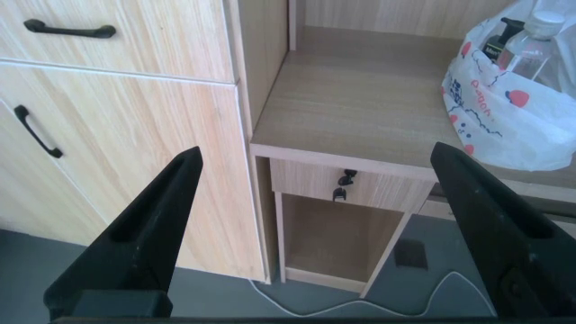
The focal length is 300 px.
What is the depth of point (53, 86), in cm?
47.3
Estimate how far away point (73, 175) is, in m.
0.662
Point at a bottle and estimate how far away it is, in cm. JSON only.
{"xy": [526, 53], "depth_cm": 40.0}
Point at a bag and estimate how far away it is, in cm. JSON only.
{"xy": [513, 116], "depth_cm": 42.6}
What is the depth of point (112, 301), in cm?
6.6
